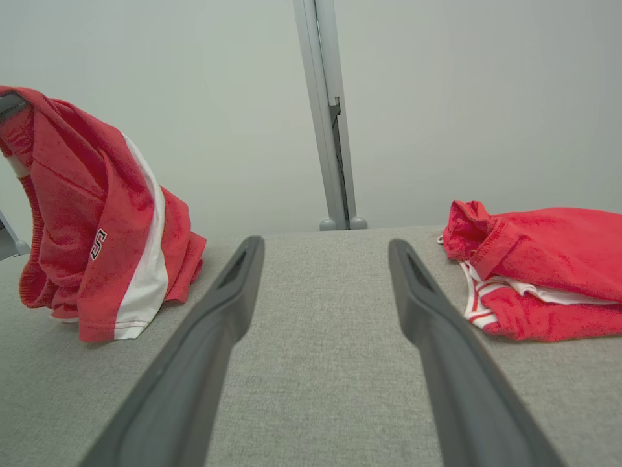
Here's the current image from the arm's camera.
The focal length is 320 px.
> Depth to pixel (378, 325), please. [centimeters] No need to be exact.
Around 24 centimeters.
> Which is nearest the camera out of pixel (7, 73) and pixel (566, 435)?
The nearer one is pixel (566, 435).
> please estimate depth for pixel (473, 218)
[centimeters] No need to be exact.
Roughly 27 centimeters.
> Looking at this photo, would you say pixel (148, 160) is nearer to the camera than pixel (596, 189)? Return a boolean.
false
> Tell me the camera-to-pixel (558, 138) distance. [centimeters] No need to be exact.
That's 53 centimeters.
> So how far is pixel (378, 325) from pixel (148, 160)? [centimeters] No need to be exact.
They're about 69 centimeters apart.
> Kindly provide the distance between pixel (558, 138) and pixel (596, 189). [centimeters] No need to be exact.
Around 13 centimeters, point to point.
